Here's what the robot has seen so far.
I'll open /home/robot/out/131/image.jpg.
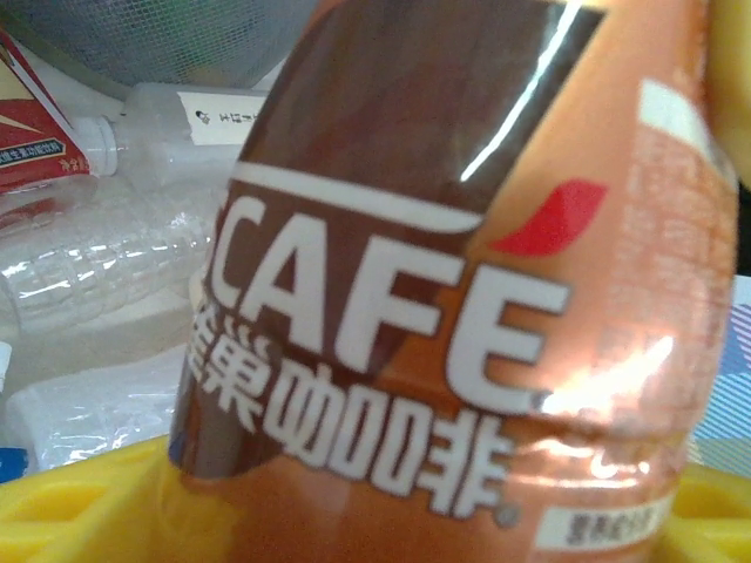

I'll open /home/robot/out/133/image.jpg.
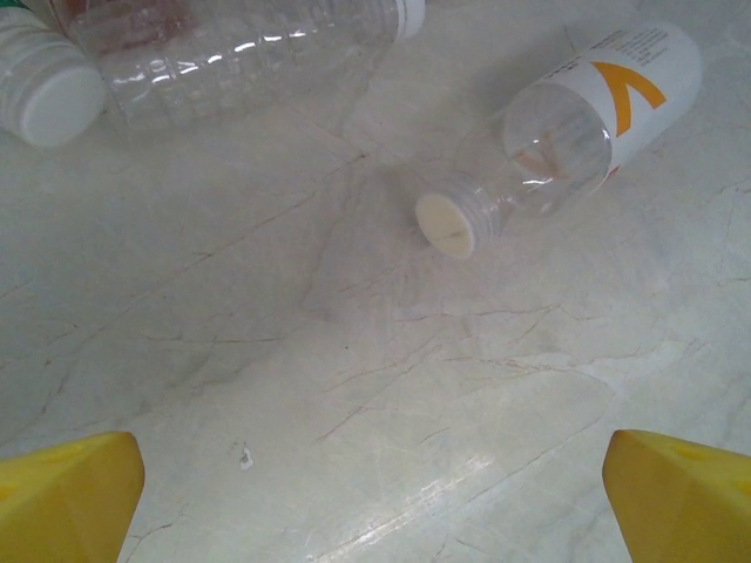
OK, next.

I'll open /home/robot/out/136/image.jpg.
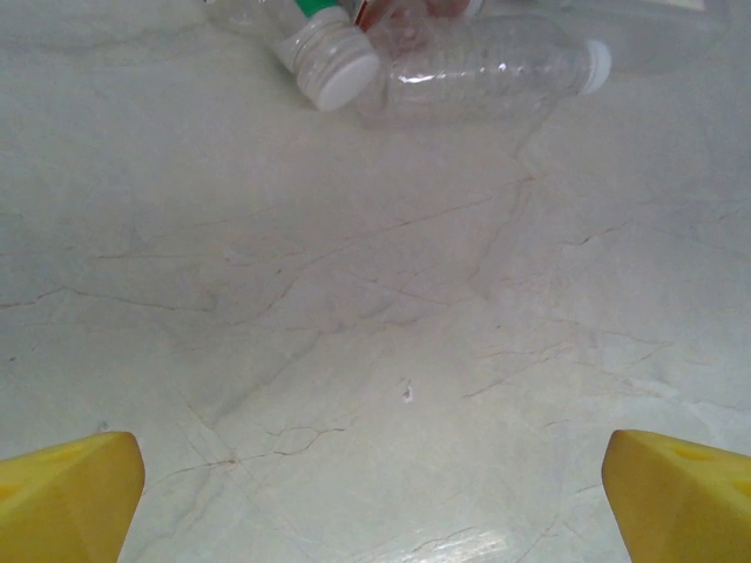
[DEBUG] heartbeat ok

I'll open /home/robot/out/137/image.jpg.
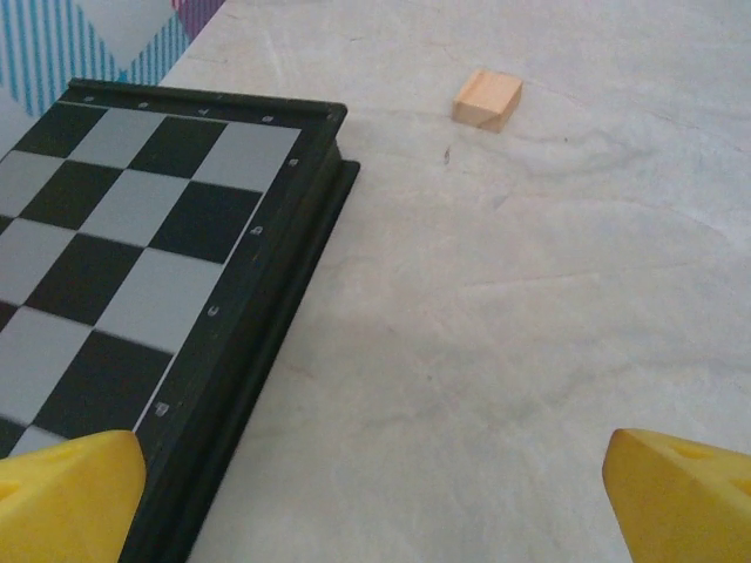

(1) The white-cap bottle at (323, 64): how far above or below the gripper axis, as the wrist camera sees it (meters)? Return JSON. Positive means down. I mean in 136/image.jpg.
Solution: {"down_m": -0.070}
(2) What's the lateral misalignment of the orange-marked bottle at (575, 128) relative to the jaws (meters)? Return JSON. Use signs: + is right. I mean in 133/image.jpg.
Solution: {"right_m": 0.102}
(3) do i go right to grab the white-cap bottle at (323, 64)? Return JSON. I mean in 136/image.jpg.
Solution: {"value": false}
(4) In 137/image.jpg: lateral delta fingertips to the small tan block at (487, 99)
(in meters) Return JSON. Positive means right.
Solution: {"right_m": 0.066}
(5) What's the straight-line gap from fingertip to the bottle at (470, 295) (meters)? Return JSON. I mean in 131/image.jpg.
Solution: {"value_m": 0.055}
